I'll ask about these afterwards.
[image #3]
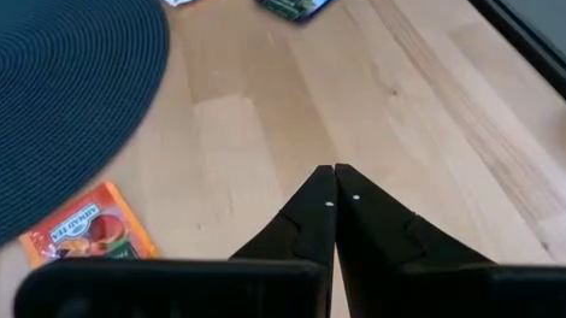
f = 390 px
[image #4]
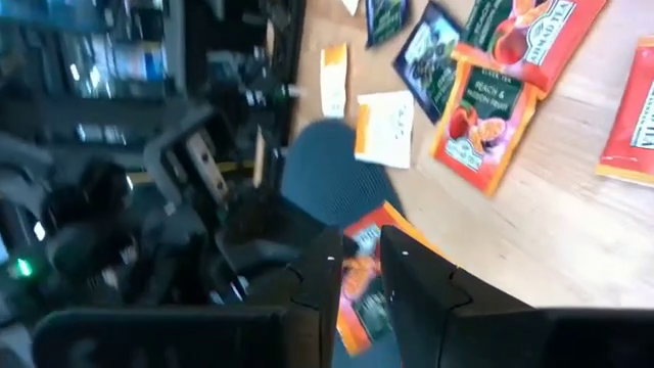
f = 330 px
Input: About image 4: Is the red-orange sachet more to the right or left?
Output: right
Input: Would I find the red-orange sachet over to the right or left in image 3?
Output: left
